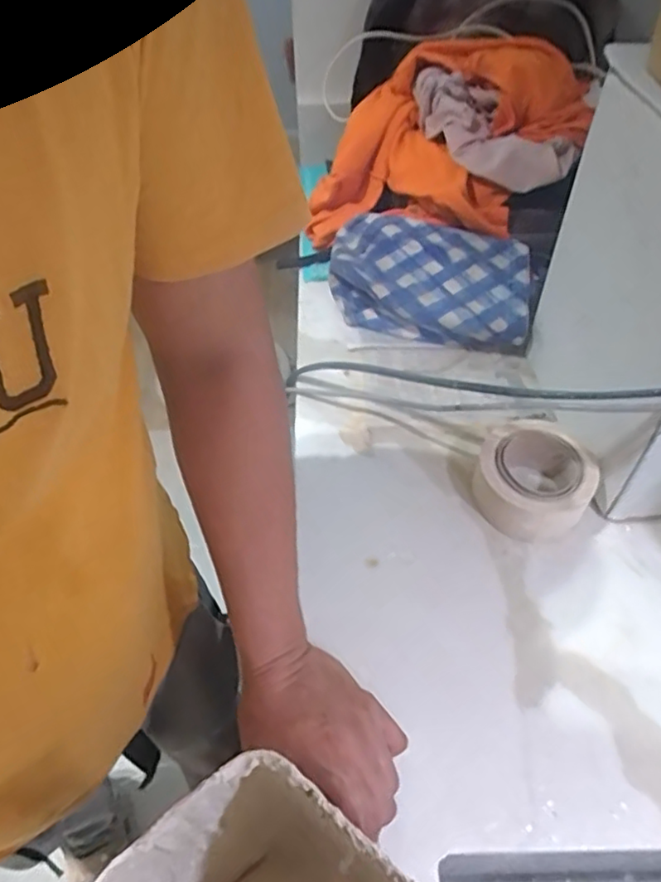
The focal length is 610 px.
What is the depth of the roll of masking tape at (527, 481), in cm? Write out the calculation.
Opposite edges: (471, 482), (599, 482)
Real size ≈ 12.2 cm
Size in pixels = 599 - 471 = 128 px
Depth = focal length * real size / size in pixels = 610 * 12.2 / 128 = 58.1 cm
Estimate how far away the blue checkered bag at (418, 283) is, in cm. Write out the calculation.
Opposite edges: (329, 263), (532, 304)
Real size ≈ 25.1 cm
Size in pixels = sqrt((532 - 329)^2 + (304 - 263)^2) = 207 px
Depth = focal length * real size / size in pixels = 610 * 25.1 / 207 = 74.0 cm
